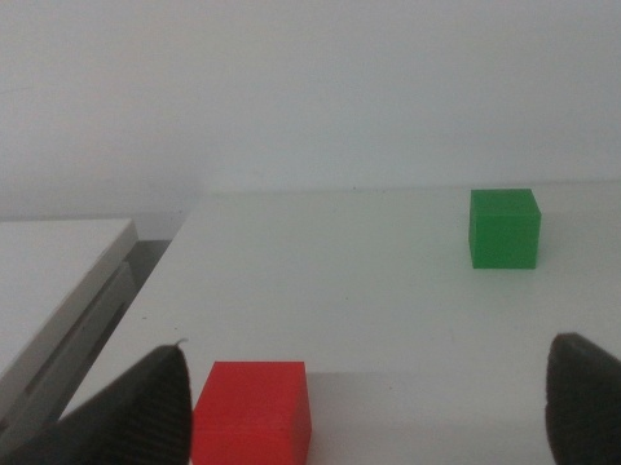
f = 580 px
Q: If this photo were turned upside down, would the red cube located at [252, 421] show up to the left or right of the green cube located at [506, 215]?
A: right
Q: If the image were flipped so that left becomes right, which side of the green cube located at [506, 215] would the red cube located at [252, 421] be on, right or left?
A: right
